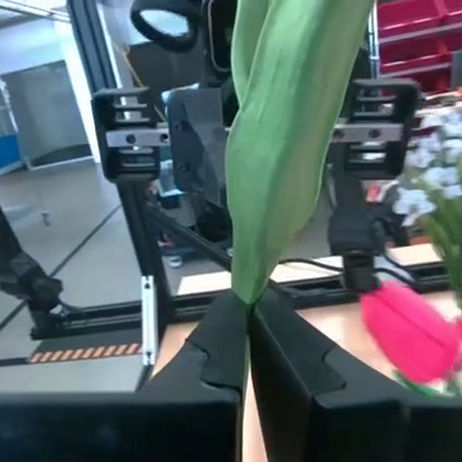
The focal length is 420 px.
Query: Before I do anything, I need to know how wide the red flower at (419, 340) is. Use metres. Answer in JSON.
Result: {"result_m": 0.029}
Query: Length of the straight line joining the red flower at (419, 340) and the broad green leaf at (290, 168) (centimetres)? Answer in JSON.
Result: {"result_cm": 12.1}
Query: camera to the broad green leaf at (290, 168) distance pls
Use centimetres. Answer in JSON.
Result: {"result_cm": 9.1}
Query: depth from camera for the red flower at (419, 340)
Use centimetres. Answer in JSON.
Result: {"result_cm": 17.1}
